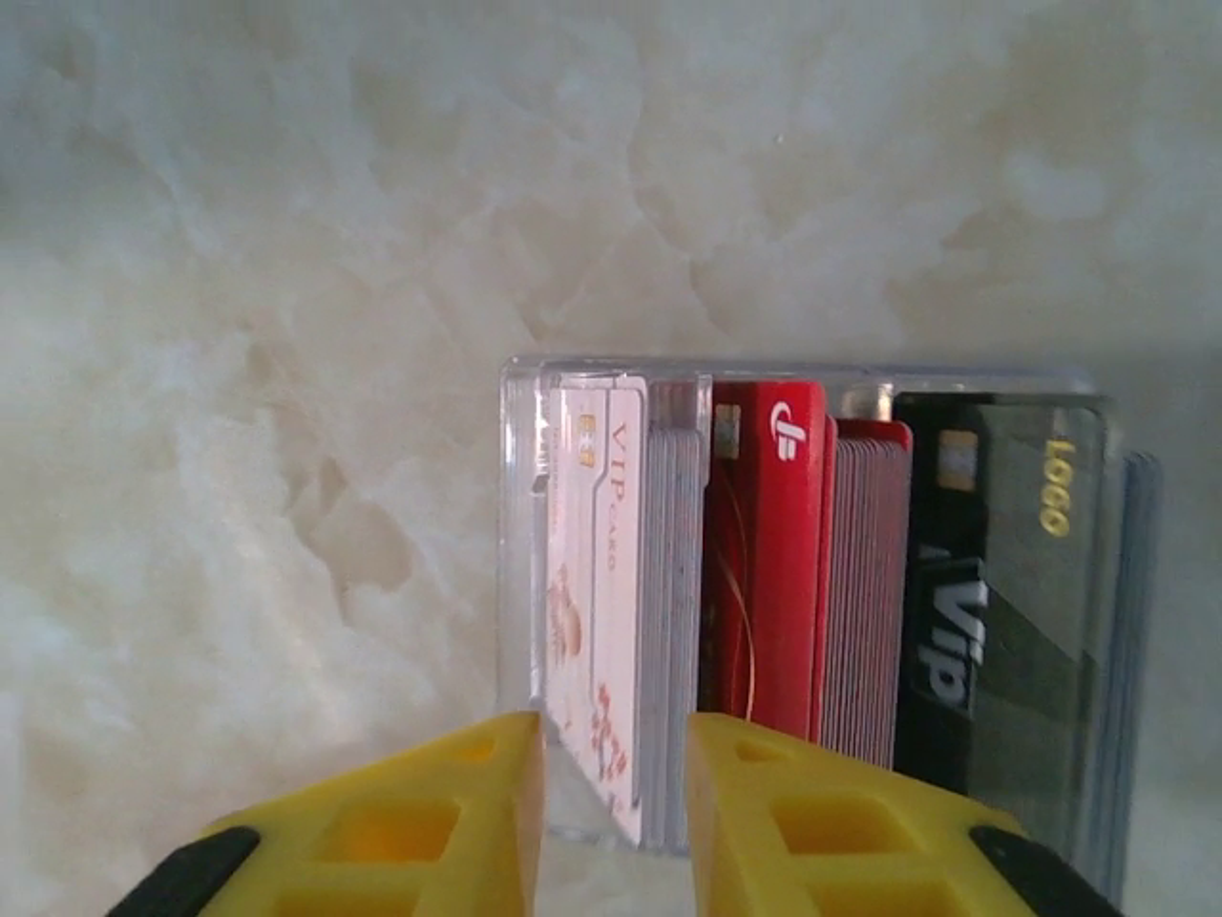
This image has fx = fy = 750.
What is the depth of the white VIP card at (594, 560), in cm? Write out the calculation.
Physical size: about 8.7 cm
Opposite edges: (592, 785), (596, 388)
Apparent size = sqrt((596 - 592)^2 + (785 - 388)^2) = 397 px
Depth = focal length * physical size / apparent size = 750 * 8.7 / 397 = 16.4 cm
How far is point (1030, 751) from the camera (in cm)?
12.9
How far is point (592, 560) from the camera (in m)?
0.162
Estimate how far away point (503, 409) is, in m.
0.201
